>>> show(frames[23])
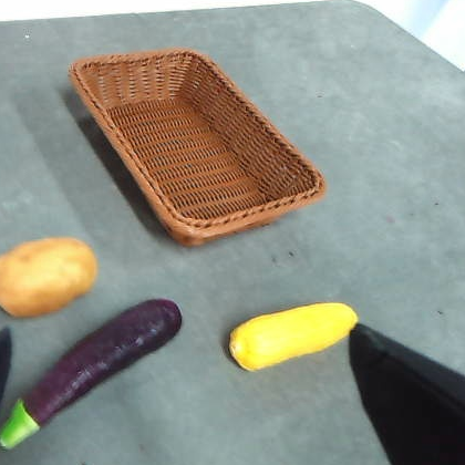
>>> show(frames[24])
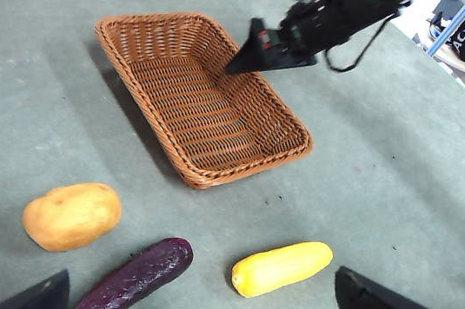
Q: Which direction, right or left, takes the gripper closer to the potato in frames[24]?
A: Left.
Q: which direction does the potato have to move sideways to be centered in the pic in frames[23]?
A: Right.
